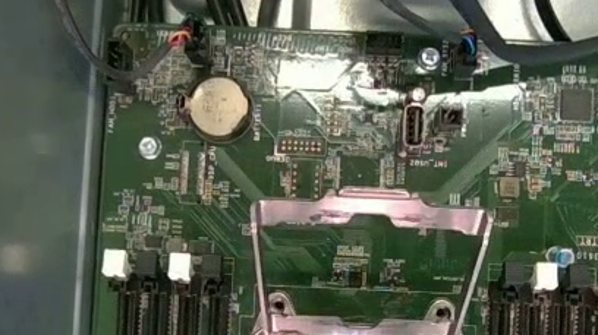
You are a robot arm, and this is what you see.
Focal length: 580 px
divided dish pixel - Not in the image
